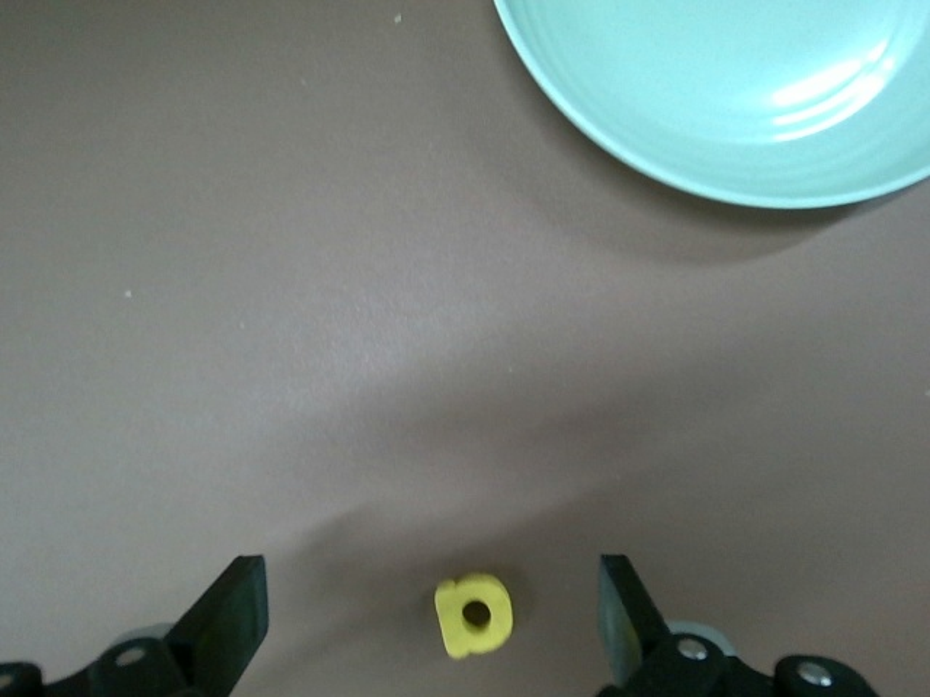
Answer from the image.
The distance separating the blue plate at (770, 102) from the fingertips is 20.1 cm.
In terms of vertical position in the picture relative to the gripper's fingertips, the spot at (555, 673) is further down.
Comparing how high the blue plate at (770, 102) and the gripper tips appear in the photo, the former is higher.
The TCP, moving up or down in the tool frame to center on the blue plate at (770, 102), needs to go 15.1 cm up.
